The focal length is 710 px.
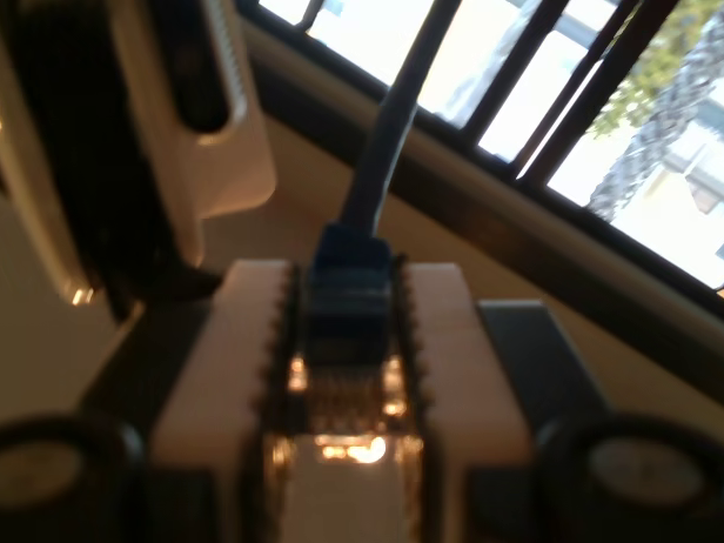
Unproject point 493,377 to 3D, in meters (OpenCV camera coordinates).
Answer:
(0.016, 0.013, 0.085)

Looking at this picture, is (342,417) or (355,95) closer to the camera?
(342,417)

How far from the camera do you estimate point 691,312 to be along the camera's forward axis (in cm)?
253.4

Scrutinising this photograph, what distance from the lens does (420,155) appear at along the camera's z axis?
2.551 m

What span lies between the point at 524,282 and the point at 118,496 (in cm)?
258.7

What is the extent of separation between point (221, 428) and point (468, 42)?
2542 mm

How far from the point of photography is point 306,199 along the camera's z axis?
8.806ft

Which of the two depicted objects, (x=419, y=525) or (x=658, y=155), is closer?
(x=419, y=525)

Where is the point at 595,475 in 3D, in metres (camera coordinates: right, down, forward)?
(0.021, 0.018, 0.065)

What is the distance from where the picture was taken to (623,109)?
2.505 m

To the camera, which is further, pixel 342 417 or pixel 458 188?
pixel 458 188

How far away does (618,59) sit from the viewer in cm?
242.0

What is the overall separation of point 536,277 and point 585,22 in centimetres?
87.4

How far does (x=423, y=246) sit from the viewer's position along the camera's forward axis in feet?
8.515

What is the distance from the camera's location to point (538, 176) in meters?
2.547

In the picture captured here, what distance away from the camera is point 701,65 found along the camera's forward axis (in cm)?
245.5

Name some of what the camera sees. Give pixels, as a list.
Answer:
- blue cable [383,123]

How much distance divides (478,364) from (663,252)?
2.712 meters
